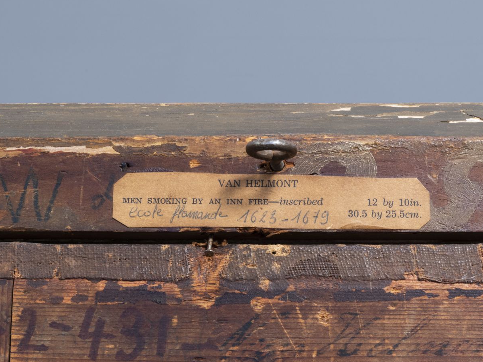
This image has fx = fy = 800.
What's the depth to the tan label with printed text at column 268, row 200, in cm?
27.9cm
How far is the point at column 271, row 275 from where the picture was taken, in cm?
27.8cm
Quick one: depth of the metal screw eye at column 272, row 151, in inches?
10.3in
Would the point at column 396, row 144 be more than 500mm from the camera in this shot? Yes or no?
no
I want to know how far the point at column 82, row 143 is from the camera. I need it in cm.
28.3cm
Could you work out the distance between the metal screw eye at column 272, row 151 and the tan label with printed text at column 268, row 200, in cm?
2.3cm
